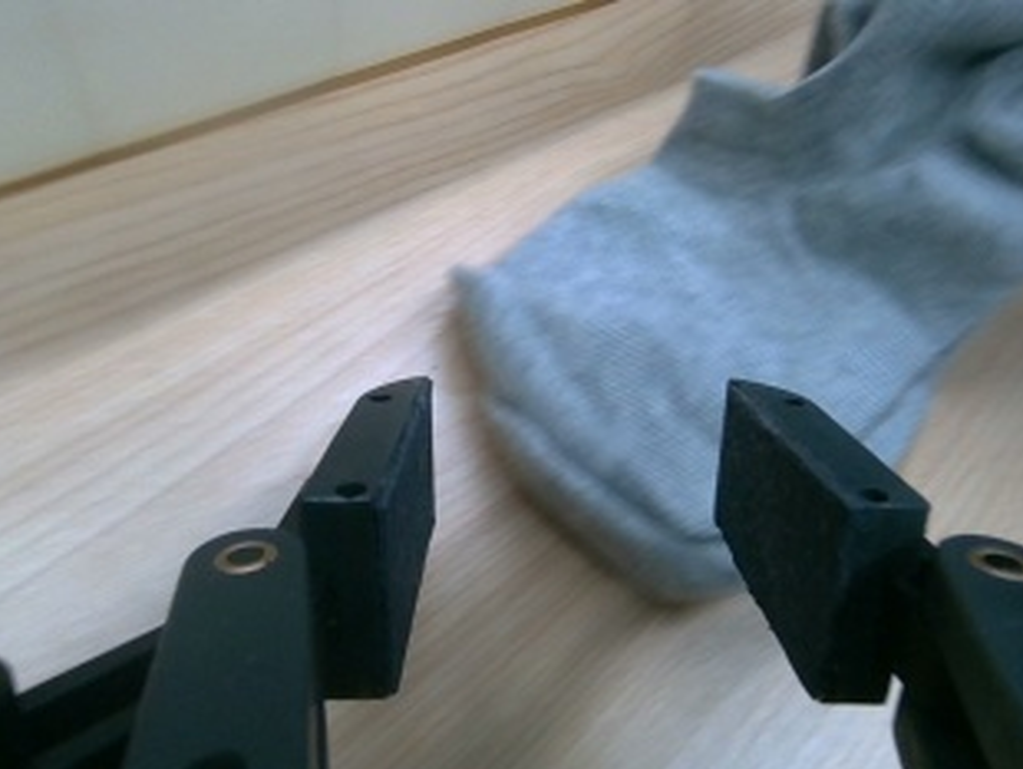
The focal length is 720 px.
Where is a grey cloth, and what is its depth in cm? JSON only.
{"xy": [849, 206], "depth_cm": 15.1}
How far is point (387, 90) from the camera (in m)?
0.183
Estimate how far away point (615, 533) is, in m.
0.110
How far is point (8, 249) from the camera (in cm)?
13.3
